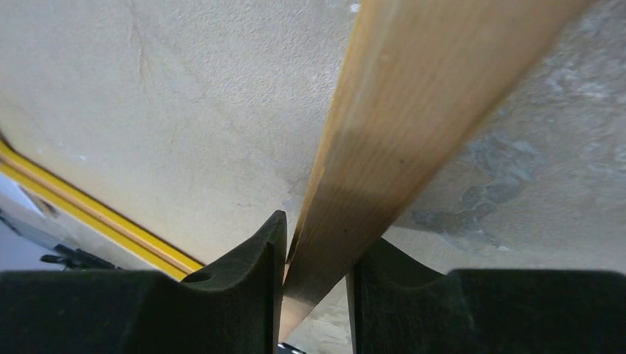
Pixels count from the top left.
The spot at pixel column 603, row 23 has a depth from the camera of 6.9 centimetres.
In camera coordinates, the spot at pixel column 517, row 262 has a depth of 12.5 centimetres.
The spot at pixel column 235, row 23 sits 10.8 centimetres from the camera.
